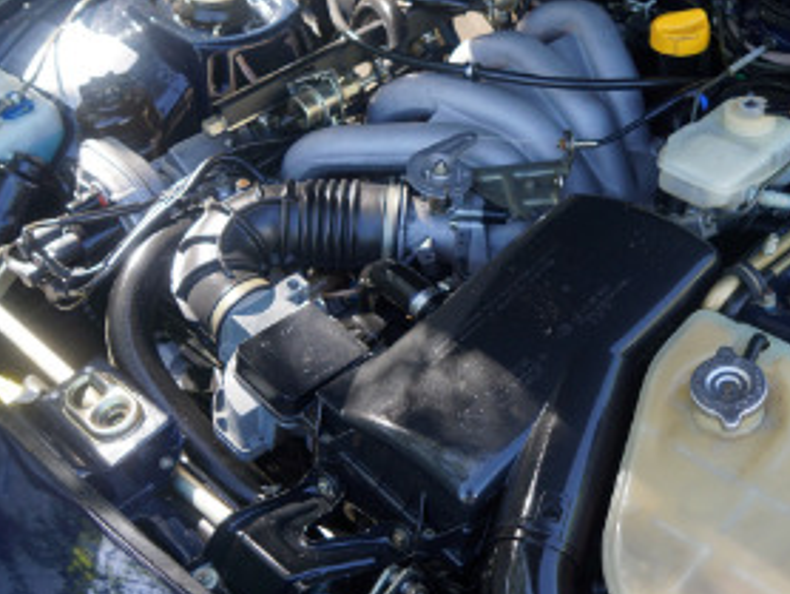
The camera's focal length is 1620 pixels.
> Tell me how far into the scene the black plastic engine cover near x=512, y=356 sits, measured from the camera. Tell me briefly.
About 1.19 m.
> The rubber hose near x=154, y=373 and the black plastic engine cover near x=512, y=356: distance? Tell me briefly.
Straight line: 0.33 m.
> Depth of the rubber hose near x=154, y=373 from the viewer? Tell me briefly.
About 1.34 m.
